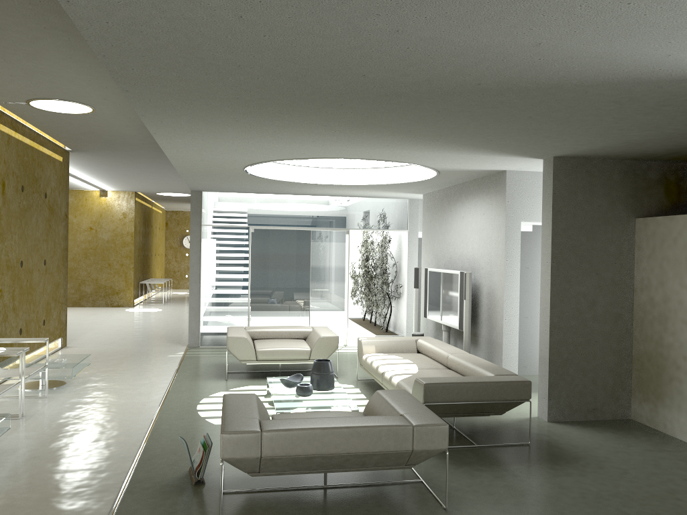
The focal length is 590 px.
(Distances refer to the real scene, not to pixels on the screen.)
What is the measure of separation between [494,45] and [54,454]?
4496 millimetres

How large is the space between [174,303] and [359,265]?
808 centimetres

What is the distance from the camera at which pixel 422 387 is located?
516 cm

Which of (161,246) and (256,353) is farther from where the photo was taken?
(161,246)

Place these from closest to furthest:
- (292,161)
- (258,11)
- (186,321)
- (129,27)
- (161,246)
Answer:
1. (258,11)
2. (129,27)
3. (292,161)
4. (186,321)
5. (161,246)

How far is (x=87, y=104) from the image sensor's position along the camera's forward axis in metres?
6.71

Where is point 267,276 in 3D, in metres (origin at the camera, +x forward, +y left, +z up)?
(10.47, 1.34, -0.34)

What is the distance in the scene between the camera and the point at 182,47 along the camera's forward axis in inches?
117

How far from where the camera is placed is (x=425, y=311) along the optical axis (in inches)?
363

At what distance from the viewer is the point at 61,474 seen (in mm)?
4421

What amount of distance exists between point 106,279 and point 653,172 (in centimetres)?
1457

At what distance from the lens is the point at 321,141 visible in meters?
5.43

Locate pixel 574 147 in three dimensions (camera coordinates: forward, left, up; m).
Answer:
(5.53, -2.15, 1.02)

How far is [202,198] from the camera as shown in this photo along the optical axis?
10.3 metres

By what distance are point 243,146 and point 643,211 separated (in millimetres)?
4183

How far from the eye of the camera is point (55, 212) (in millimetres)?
9358

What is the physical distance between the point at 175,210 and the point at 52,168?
15.8 metres

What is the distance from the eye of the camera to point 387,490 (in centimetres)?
423

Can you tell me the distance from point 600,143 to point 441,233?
405 cm

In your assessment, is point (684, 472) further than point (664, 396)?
No

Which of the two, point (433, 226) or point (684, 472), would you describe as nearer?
point (684, 472)

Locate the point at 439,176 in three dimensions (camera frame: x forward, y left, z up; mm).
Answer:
(7779, -1250, 1057)

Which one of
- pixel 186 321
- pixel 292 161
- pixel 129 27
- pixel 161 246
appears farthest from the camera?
pixel 161 246
